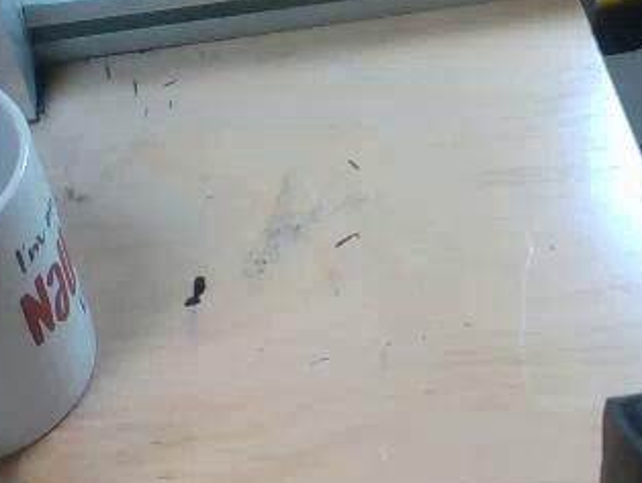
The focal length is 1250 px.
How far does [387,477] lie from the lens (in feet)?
1.23

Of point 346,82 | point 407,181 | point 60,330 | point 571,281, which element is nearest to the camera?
point 60,330

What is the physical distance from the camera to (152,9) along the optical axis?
0.50 m

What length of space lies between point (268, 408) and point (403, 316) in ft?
0.18

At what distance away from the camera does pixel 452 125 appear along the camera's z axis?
18.59 inches

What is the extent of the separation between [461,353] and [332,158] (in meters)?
0.10

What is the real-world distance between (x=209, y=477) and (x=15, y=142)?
11.6 cm

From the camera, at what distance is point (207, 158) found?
470 mm

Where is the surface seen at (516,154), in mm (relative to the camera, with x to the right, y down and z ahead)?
(71, -32, 460)

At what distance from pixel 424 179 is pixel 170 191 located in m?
0.09

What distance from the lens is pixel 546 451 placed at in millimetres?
378

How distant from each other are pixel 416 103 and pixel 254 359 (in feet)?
0.43

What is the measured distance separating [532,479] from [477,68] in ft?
0.60

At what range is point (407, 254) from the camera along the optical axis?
432mm

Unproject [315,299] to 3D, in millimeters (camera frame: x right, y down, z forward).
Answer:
(-2, 20, 421)

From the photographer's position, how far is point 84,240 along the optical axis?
1.463ft

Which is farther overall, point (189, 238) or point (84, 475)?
point (189, 238)

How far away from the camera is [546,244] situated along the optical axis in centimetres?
43.1

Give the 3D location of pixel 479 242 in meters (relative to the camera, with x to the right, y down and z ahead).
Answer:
(0.054, 0.000, 0.433)

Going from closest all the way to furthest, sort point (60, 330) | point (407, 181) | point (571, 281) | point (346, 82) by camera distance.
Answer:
point (60, 330) < point (571, 281) < point (407, 181) < point (346, 82)

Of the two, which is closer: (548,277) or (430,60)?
(548,277)

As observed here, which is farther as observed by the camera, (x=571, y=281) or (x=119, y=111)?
(x=119, y=111)

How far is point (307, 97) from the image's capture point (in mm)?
489
